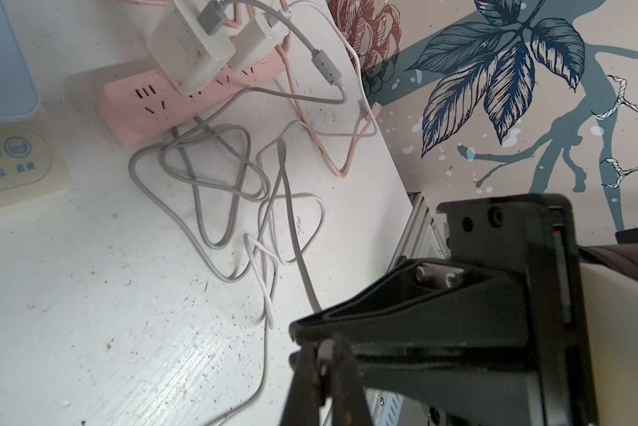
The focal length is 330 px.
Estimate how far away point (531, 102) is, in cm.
62.3
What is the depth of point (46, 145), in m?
0.215
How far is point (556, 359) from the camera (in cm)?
10.8
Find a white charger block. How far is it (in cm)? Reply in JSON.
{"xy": [260, 37], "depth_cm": 32.0}
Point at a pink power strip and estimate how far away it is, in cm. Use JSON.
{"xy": [141, 105], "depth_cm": 26.1}
